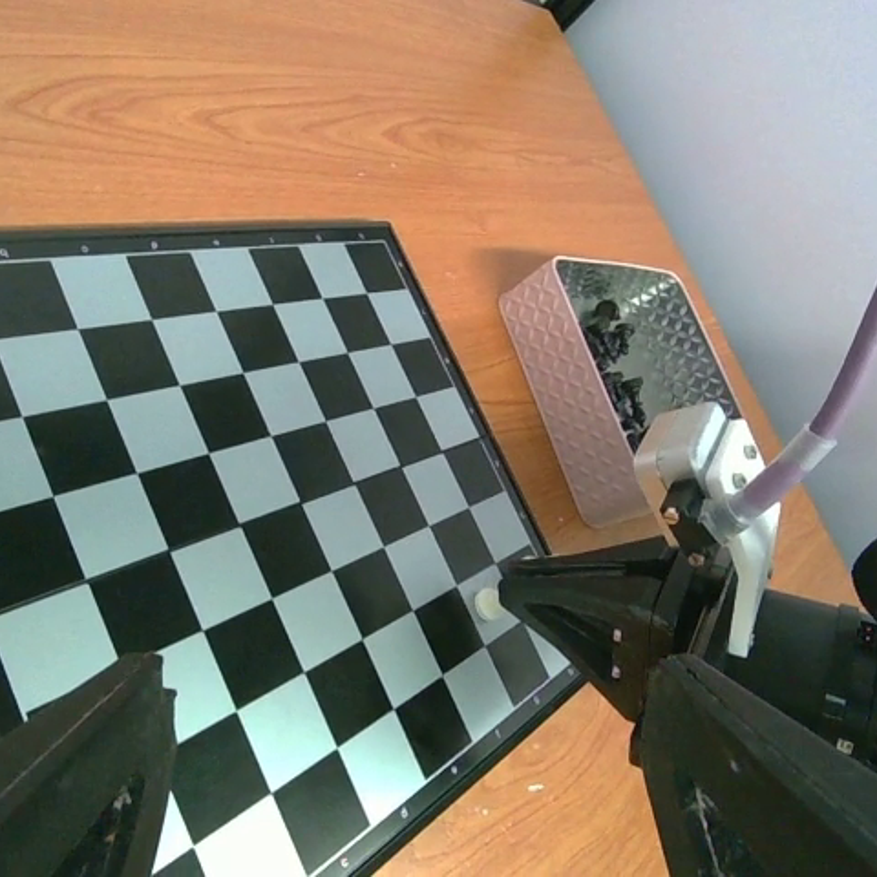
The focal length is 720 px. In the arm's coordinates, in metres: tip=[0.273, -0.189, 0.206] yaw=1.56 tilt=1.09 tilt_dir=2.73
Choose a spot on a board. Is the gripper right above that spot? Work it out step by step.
Board: pixel (205, 448)
Spot straight below the gripper: (69, 782)
Error right in the image ≈ 0.026 m
Error up in the image ≈ 0.127 m
Image right, in the arm's axes = (cos(yaw), sin(yaw)) = (cos(1.56), sin(1.56)) = (0.011, 1.000)
Image up, in the arm's axes = (-sin(yaw), cos(yaw)) = (-1.000, 0.011)
Move = error right · image right + error up · image up = 0.026 · (0.011, 1.000) + 0.127 · (-1.000, 0.011) = (-0.127, 0.027) m
Goal = tip + move = (0.273, -0.189) + (-0.127, 0.027) = (0.146, -0.162) m
Distance to move = √((-0.127)² + 0.027²) = 0.130 m
Lined up (within 0.02 m)? 0.130 ≥ 0.02, so no
